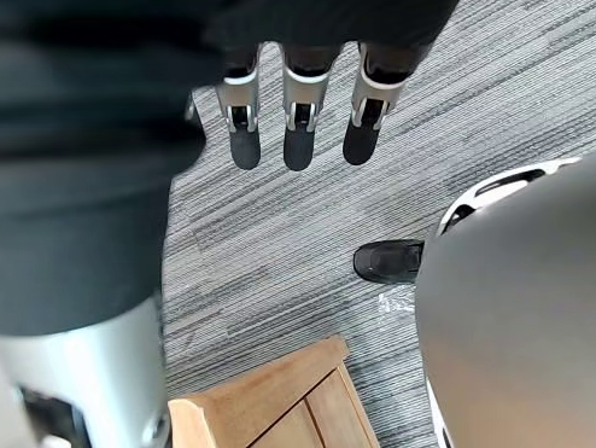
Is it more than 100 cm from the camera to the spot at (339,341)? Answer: no
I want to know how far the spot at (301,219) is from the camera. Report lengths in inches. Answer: Around 26.2 in.
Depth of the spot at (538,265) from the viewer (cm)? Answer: Looks like 10.8 cm.
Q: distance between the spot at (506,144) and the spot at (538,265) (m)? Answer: That's roughly 0.560 m.
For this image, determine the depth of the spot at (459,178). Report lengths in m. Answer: About 0.600 m from the camera.
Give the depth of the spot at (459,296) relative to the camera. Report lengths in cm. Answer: I'd estimate 12.8 cm.
